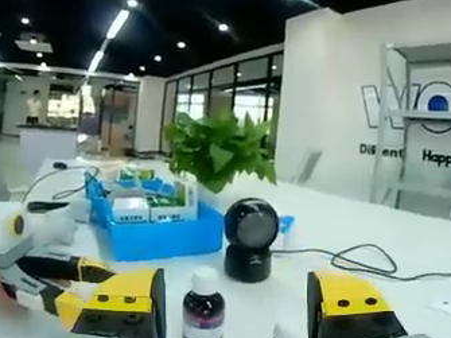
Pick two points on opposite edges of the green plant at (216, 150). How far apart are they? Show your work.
Actual span: about 27.8 cm
Endpoints: (171, 156), (262, 146)
Apparent span = sqrt((262 - 171)^2 + (156 - 146)^2) = 92 px
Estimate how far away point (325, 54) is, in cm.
304.8
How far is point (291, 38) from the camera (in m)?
3.492
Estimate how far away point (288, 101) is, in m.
3.489
